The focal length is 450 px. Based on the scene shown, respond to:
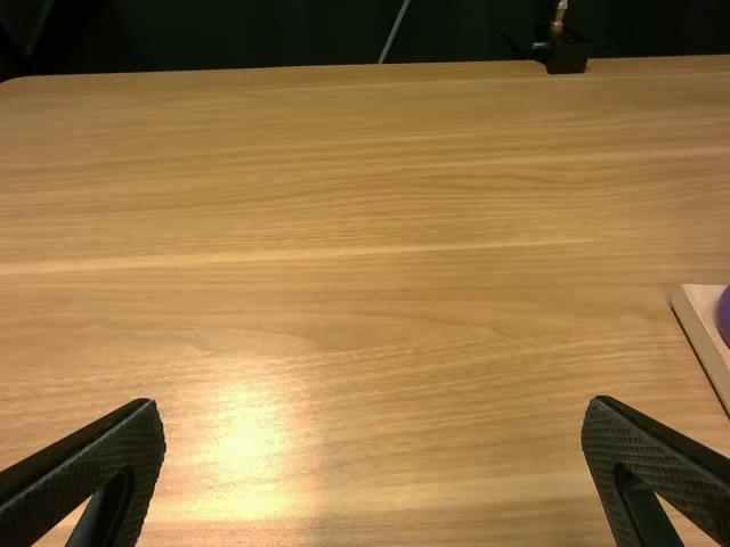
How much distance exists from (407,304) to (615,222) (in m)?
0.18

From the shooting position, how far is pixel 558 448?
0.21m

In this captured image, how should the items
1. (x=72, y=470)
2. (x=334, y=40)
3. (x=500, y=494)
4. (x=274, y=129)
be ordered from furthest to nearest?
(x=334, y=40)
(x=274, y=129)
(x=500, y=494)
(x=72, y=470)

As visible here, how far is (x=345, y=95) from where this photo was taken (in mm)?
495

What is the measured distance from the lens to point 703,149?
407 millimetres

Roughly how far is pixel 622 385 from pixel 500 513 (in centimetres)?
9.8

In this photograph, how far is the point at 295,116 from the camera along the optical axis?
0.46 meters

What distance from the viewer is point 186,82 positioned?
526 millimetres

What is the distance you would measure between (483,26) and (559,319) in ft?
1.54

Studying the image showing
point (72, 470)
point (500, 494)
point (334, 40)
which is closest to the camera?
point (72, 470)

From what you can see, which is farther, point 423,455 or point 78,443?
point 423,455

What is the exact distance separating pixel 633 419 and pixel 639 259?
27.3 cm

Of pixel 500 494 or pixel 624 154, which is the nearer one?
pixel 500 494

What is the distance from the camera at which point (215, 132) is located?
1.428ft

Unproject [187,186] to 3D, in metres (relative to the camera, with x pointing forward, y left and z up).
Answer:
(0.370, 0.151, 0.071)

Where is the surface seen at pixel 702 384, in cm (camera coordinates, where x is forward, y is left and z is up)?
(23.2, -17.5, -6.0)

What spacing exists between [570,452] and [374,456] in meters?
0.09

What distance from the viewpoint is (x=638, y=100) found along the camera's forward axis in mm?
482

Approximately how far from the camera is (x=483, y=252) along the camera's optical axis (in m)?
0.31

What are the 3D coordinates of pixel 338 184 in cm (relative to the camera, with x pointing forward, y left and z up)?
(37.0, 2.5, 7.2)

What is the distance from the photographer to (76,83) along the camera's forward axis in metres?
0.53

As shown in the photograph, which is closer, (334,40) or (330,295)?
(330,295)

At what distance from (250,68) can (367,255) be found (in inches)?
14.95
